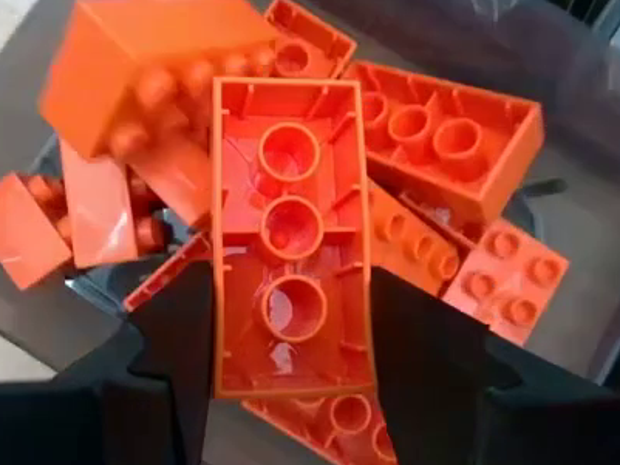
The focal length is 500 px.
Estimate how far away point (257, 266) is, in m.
0.10
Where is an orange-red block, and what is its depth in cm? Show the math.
Location: (289, 193)
Opposite edges: (290, 80), (293, 395)
Size in pixels = √((293 - 290)² + (395 - 80)²) = 315 px
Physical size ≈ 6.3 cm
Depth = focal length · physical size / size in pixels = 500 · 6.3 / 315 = 10.0 cm
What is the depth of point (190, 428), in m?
0.07
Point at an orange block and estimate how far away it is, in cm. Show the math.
Location: (506, 281)
Opposite edges: (469, 257), (546, 305)
Size in pixels = √((546 - 469)² + (305 - 257)²) = 91 px
Physical size ≈ 2.9 cm
Depth = focal length · physical size / size in pixels = 500 · 2.9 / 91 = 15.9 cm
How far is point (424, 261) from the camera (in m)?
0.16
